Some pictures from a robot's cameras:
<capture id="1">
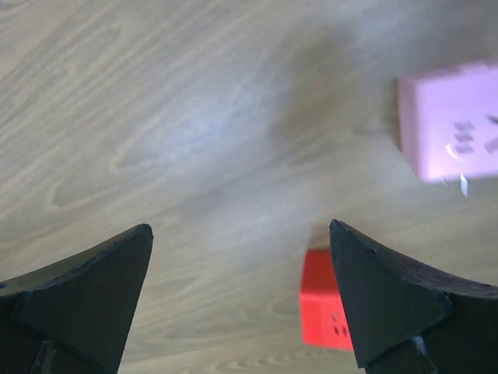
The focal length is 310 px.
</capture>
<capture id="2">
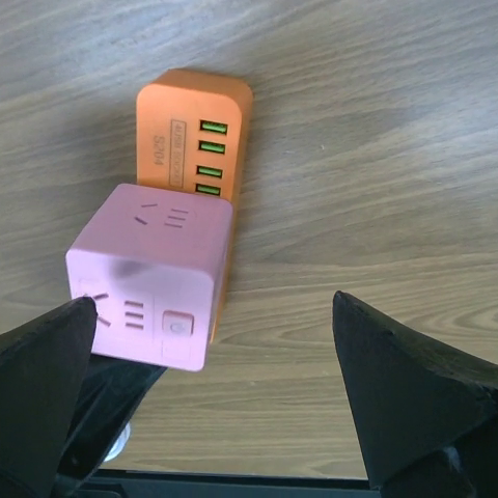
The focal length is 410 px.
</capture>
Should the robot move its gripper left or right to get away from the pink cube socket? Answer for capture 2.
right

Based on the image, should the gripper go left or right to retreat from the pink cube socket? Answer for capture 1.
left

